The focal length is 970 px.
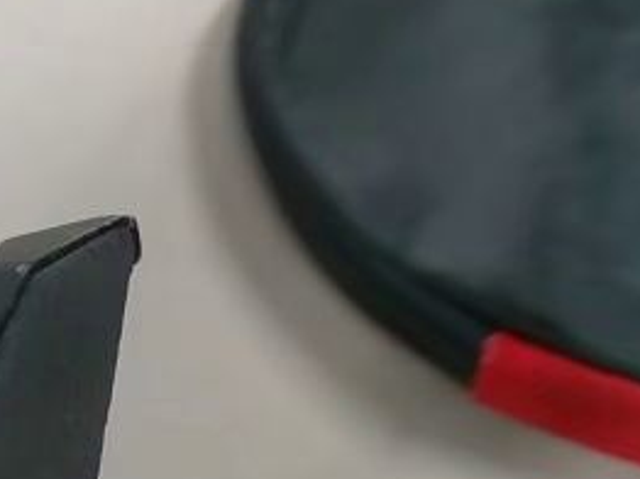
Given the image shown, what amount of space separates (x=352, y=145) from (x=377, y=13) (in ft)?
0.12

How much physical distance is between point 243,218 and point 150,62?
0.05 meters

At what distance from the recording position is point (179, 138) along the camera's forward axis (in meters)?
0.21

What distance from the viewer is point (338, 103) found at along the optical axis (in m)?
0.20

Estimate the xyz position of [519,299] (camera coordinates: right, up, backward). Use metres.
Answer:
(0.036, -0.011, -0.174)

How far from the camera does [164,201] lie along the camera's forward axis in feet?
0.68

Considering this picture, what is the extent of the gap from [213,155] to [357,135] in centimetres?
3.4

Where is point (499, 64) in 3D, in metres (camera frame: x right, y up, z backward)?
(0.039, 0.038, -0.209)

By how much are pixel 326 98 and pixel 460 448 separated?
77 mm

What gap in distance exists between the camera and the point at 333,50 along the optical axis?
211 millimetres

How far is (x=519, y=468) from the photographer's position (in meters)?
0.17

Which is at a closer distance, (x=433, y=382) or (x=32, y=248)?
(x=32, y=248)

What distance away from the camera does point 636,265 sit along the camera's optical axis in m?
0.18

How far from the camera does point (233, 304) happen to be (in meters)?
0.19

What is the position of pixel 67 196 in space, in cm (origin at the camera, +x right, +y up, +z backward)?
(-5.4, 0.9, -21.1)

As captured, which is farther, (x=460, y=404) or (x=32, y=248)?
(x=460, y=404)

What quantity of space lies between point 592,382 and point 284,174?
0.07 m

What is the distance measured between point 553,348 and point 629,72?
0.245 ft

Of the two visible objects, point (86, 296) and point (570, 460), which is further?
point (570, 460)

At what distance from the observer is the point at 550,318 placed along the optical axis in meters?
0.17

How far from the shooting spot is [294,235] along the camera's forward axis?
20.0 cm
